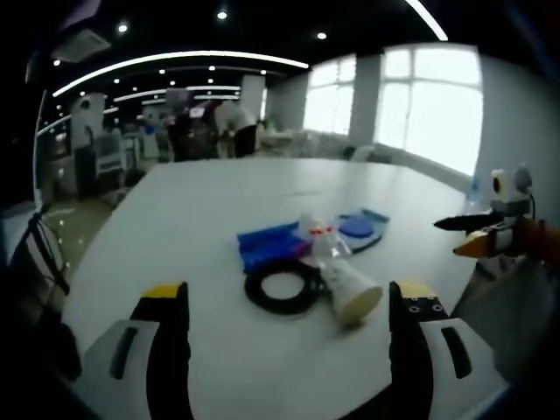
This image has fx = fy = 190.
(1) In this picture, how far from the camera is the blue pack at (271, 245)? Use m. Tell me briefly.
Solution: Maybe 0.34 metres.
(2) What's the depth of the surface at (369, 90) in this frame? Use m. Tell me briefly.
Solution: It's 2.53 metres away.
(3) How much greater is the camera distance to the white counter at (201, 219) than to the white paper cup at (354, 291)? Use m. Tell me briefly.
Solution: It's 0.23 metres farther away.
